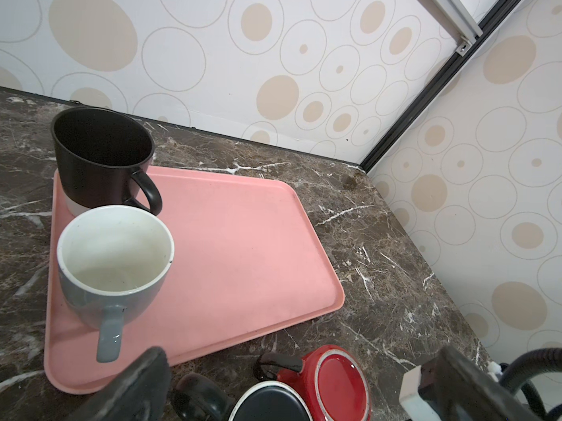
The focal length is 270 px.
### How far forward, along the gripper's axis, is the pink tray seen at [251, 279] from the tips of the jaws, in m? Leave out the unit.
0.244

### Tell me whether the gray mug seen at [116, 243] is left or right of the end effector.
left

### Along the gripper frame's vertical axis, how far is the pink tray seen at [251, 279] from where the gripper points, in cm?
down 17.3

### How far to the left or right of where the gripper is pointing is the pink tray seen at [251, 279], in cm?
left 7.1

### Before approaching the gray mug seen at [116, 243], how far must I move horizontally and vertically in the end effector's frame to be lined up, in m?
left 0.180, down 0.057

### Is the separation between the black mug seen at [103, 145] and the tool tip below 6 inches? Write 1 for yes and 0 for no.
0

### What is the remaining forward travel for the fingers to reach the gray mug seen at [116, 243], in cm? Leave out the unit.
15.7

